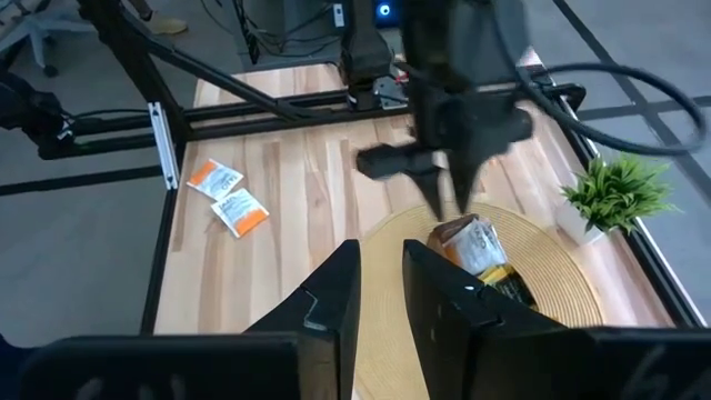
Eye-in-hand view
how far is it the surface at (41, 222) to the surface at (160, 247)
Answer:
roughly 1.53 meters
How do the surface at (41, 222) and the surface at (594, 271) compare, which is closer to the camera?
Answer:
the surface at (594, 271)
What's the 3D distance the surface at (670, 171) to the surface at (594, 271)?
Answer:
roughly 1.54 meters
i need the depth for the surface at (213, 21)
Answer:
roughly 2.30 meters
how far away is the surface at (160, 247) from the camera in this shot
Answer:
roughly 0.59 meters
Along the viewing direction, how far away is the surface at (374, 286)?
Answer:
roughly 0.54 meters
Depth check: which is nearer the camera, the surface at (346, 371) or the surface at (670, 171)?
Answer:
the surface at (346, 371)
